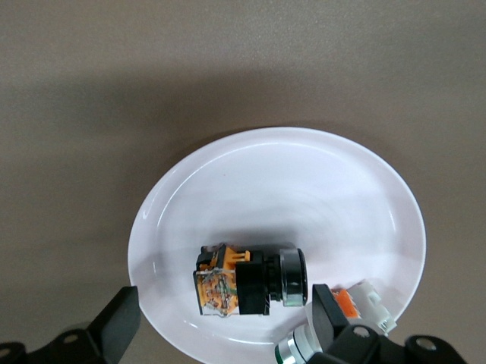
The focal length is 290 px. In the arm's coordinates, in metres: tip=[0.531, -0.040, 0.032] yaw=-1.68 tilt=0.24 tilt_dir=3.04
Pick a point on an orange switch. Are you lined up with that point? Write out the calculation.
Orange switch: pixel (247, 278)
Going straight down, the gripper lands at: (226, 277)
Error right in the image ≈ 0.013 m
Error up in the image ≈ -0.001 m
Image right, in the arm's axes = (cos(yaw), sin(yaw)) = (cos(-1.68), sin(-1.68)) = (-0.109, -0.994)
Image up, in the arm's axes = (-sin(yaw), cos(yaw)) = (0.994, -0.109)
Move = error right · image right + error up · image up = 0.013 · (-0.109, -0.994) + (-0.001) · (0.994, -0.109) = (-0.002, -0.013) m
Target = tip + move = (0.531, -0.040) + (-0.002, -0.013) = (0.529, -0.053) m
Length of the move = √((-0.002)² + (-0.013)²) = 0.013 m
Lined up (within 0.02 m)? 0.013 < 0.02, so yes
